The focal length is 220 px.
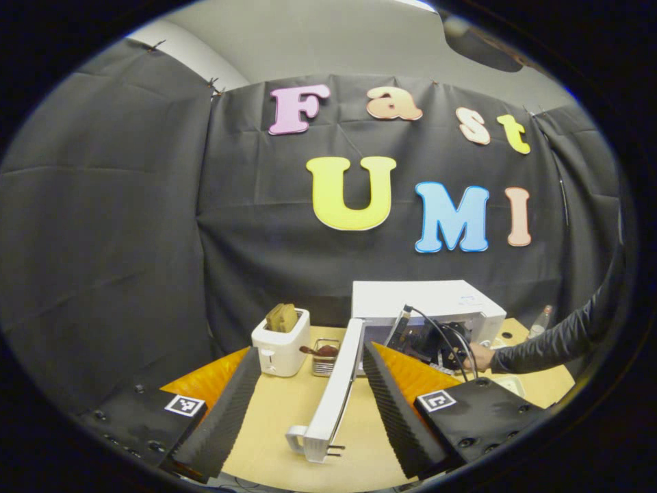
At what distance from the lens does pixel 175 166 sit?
2.163 feet

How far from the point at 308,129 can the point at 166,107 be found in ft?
2.125

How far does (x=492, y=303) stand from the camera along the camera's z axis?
482mm

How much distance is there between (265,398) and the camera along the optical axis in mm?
435

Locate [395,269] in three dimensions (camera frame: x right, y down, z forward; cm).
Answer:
(26.9, 10.2, 83.7)

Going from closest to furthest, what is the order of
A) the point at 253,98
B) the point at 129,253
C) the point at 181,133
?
the point at 129,253 < the point at 181,133 < the point at 253,98

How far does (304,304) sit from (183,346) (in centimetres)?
57.1

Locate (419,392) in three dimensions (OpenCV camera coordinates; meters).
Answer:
(0.047, 0.079, 0.077)

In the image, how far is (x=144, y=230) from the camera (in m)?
0.553

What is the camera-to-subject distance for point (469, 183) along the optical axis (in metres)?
0.785

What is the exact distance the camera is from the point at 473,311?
461 millimetres

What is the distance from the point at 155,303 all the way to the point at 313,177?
0.819 metres

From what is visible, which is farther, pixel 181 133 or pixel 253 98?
pixel 253 98

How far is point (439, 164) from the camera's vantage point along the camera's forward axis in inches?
31.13

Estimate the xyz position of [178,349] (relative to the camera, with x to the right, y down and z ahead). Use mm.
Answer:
(-603, 484, 647)

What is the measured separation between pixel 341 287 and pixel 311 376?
0.402 metres

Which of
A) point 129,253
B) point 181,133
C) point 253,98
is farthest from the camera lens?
point 253,98

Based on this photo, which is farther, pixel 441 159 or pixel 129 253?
pixel 441 159

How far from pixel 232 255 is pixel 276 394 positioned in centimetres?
63.5

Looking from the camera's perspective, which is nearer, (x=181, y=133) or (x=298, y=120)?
(x=181, y=133)

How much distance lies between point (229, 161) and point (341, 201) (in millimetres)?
527

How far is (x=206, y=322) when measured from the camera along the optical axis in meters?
0.837

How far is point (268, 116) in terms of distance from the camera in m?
0.834
